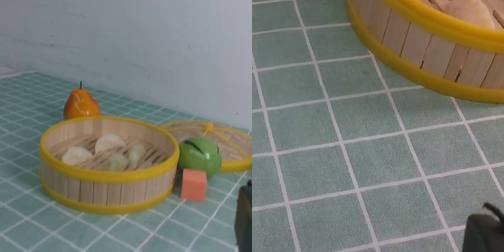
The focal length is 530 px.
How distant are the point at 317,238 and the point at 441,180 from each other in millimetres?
96

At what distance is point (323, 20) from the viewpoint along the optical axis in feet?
1.473

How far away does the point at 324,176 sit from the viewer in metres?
0.354

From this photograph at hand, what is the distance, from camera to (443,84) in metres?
0.409

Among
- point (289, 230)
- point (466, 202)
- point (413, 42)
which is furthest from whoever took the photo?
point (413, 42)

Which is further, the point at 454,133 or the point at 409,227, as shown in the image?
the point at 454,133

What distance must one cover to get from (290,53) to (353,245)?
0.170 metres

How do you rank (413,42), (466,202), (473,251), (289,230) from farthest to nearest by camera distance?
(413,42) > (466,202) > (289,230) > (473,251)

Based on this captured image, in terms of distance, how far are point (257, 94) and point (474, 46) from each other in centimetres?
15.9

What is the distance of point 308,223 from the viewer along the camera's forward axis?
331 mm

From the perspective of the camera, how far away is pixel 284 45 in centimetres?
42.3

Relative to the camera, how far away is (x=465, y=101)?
0.417 meters

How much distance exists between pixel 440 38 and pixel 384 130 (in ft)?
0.247

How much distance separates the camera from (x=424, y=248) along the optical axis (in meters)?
0.336

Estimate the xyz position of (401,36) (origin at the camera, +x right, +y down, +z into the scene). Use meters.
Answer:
(0.017, -0.067, 0.398)

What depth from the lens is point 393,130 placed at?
388 mm

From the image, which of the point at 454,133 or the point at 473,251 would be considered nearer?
the point at 473,251

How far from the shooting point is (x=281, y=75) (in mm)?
403

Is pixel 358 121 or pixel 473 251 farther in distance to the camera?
pixel 358 121

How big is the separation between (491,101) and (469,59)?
47 mm

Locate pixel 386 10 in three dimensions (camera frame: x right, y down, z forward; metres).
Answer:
(0.006, -0.086, 0.394)

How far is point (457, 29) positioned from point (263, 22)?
16.4 centimetres

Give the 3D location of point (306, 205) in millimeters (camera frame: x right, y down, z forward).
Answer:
(-46, 52, 339)
